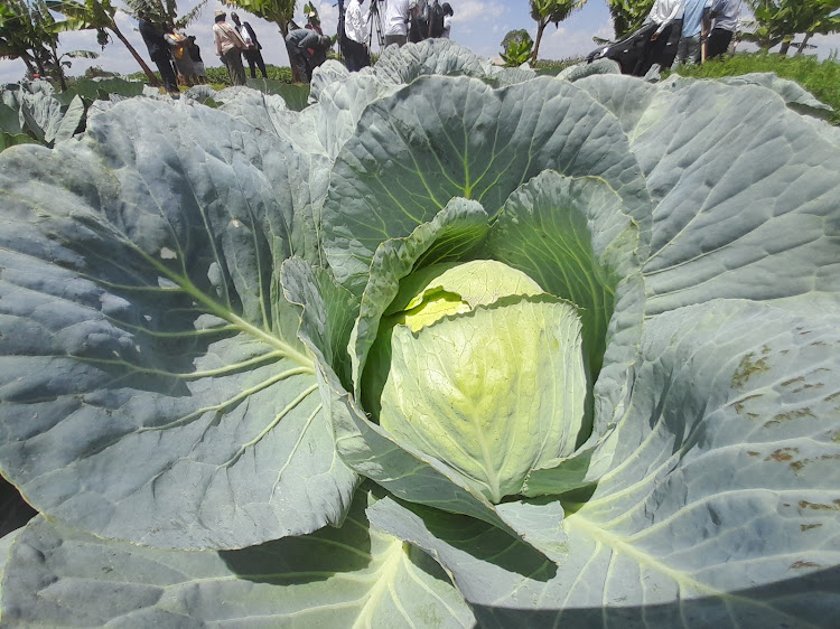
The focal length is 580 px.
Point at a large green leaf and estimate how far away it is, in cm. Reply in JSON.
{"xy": [465, 159], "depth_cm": 56.7}
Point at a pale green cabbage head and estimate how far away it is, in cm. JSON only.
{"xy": [481, 372], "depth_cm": 47.6}
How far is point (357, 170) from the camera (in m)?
0.548
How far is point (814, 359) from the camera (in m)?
0.412
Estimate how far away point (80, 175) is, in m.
0.448
